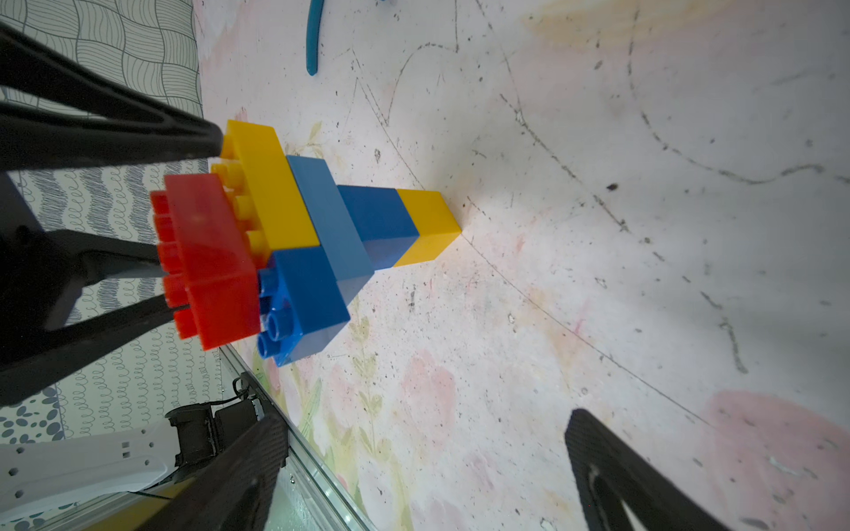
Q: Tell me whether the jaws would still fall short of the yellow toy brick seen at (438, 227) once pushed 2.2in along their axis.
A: yes
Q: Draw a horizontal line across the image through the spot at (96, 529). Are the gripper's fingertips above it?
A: yes
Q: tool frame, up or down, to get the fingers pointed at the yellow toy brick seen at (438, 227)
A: up
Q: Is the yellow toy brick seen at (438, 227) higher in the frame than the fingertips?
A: yes
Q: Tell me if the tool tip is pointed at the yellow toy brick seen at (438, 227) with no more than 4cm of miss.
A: yes
